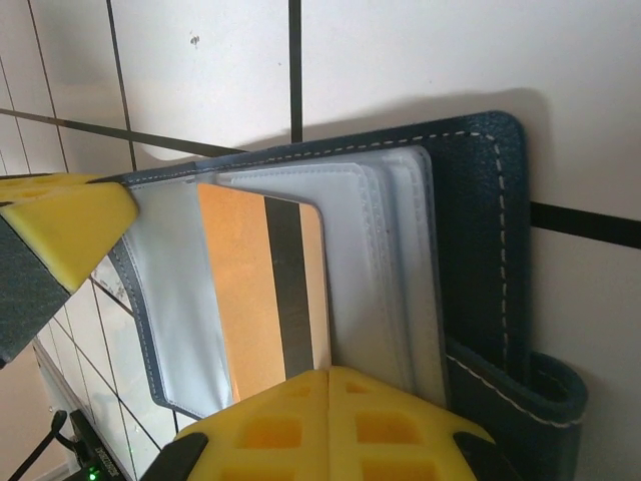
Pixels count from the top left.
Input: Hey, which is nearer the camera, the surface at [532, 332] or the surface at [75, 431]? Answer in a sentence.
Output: The surface at [532, 332] is the nearer one.
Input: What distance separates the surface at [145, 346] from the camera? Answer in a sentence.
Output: The surface at [145, 346] sits about 17.9 centimetres away.
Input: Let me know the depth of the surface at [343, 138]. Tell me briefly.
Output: Roughly 8.2 centimetres.
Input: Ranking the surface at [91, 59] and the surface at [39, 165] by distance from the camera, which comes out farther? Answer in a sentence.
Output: That's the surface at [39, 165].
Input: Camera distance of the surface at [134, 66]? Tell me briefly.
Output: Somewhere near 14.4 centimetres.
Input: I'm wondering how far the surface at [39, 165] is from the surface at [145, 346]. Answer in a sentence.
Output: The distance is about 18.9 centimetres.
